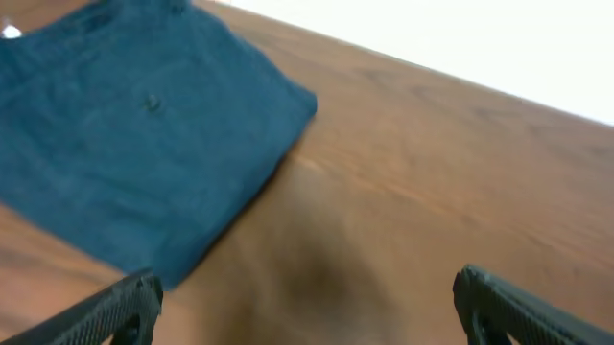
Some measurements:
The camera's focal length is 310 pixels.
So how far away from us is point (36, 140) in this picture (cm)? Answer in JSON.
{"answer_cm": 23.2}
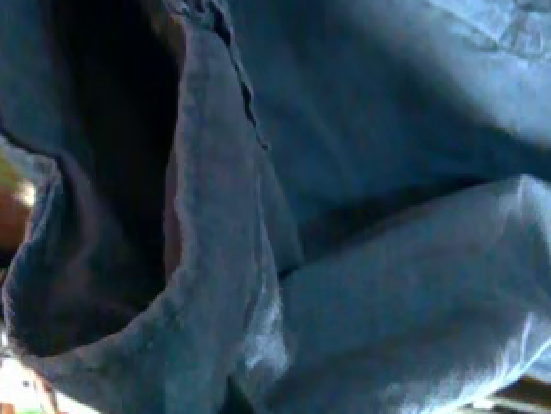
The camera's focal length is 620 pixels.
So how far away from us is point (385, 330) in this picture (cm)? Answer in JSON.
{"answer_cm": 26.5}
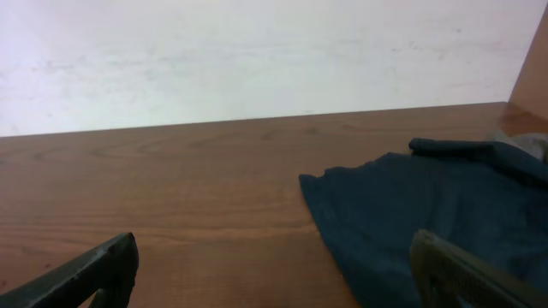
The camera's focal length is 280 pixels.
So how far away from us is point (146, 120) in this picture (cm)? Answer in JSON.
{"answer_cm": 60.3}
